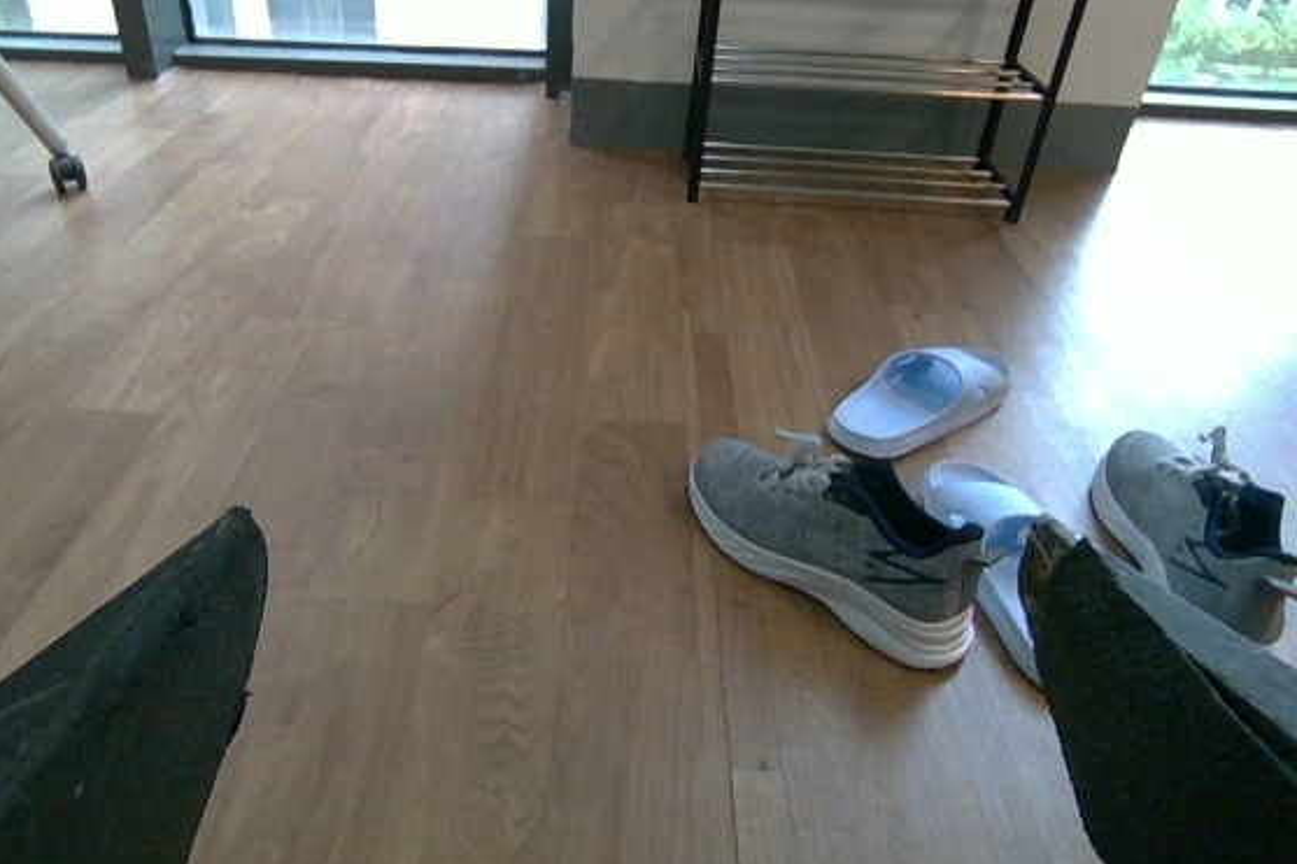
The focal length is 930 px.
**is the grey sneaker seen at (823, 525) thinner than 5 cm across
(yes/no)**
No.

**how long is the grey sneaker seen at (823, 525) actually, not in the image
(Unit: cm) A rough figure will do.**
25 cm.

